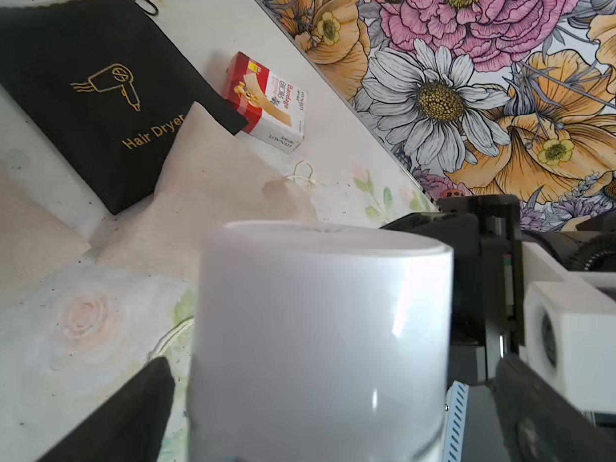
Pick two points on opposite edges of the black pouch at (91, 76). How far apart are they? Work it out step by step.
True span ≈ 20.0 cm
Opposite edges: (37, 123), (154, 23)
Span in the image = √((154 − 37)² + (123 − 23)²) = 154 px
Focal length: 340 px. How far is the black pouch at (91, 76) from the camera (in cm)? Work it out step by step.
Depth = focal length × true span ÷ span in the image = 340 × 20.0 ÷ 154 = 44.2 cm
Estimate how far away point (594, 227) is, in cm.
21.8
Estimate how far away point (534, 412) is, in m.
0.08
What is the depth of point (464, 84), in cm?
70.6
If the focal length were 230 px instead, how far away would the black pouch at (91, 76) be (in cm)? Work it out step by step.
Depth = focal length × true span ÷ span in the image = 230 × 20.0 ÷ 154 = 29.9 cm
